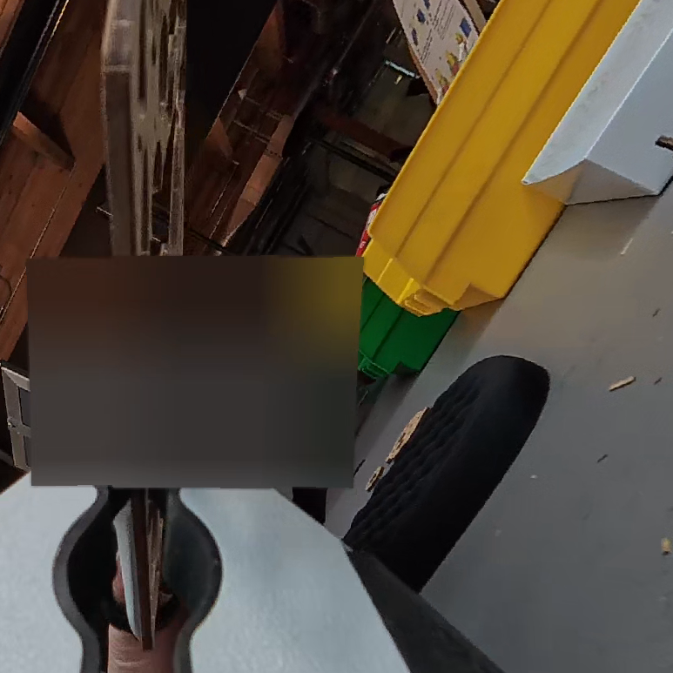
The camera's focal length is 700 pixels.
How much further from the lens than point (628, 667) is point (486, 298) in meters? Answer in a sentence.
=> The difference in camera distance, point (486, 298) minus point (628, 667), is 0.410 m.
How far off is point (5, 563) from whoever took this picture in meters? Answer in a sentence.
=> From the viewpoint of this photo, point (5, 563) is 0.080 m away.
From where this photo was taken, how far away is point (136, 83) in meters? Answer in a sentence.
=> The camera is separated from point (136, 83) by 0.079 m.
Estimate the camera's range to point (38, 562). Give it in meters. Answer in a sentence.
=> From where the picture was taken, point (38, 562) is about 0.082 m away.
